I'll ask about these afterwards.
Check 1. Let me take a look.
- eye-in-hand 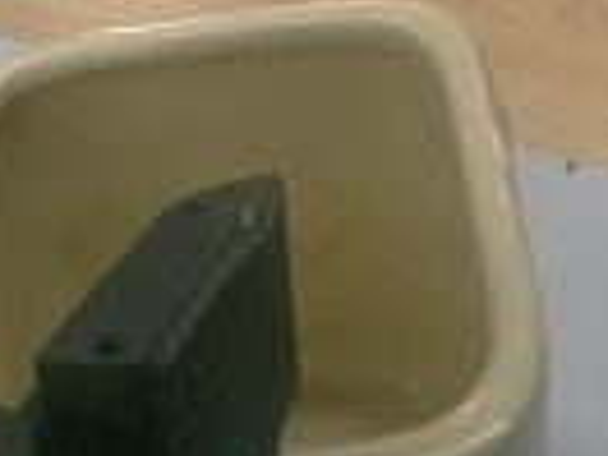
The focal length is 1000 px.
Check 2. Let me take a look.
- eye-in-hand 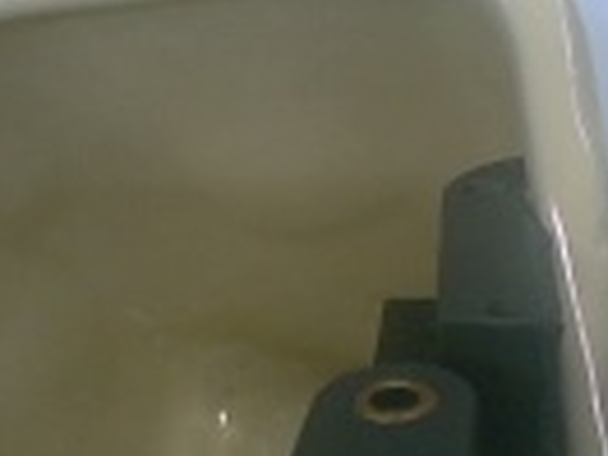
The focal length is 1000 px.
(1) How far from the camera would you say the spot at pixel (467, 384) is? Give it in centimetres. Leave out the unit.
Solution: 7.4
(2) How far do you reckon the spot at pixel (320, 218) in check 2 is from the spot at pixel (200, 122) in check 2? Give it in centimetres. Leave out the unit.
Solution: 2.7
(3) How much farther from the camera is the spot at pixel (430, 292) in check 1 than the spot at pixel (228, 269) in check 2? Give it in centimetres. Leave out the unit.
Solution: 4.8
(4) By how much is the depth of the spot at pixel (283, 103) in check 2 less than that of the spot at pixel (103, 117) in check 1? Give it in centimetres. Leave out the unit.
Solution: 5.8
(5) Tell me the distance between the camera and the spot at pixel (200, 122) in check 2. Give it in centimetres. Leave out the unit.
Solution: 11.5
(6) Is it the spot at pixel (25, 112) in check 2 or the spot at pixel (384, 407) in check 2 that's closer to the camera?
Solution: spot at pixel (384, 407) in check 2
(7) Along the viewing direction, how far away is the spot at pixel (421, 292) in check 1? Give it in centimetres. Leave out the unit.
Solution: 20.1
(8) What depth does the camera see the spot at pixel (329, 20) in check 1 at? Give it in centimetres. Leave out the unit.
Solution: 15.9
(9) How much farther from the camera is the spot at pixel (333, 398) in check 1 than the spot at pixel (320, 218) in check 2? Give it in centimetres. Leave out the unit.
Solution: 9.9
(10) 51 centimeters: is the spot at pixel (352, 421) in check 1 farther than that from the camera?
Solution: no
